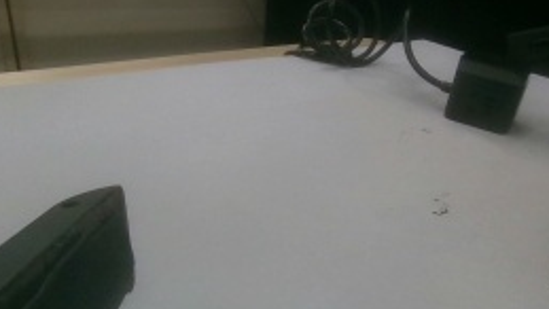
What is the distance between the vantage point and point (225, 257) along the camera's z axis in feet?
0.724

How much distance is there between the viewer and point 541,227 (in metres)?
0.273

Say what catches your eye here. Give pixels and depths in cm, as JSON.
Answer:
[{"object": "adapter", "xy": [484, 96], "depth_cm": 39.4}]

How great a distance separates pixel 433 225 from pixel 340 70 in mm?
286

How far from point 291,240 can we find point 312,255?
15 mm

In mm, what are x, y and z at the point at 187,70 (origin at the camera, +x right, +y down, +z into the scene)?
(-84, -81, 459)

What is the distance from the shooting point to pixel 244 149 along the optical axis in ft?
1.064

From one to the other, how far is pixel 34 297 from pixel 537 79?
2.212 feet

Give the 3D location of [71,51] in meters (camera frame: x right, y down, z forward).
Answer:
(-0.631, -0.318, 1.475)

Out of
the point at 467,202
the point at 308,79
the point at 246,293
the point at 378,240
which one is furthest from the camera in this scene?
the point at 308,79

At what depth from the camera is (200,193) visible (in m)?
0.267

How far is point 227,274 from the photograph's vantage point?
0.210 meters

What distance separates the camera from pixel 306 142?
1.131 feet

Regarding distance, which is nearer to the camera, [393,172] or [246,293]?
[246,293]

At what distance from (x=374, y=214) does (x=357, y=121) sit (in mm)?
141

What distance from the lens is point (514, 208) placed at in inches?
11.41

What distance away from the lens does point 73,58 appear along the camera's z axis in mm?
1489

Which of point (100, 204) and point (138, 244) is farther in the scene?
point (138, 244)
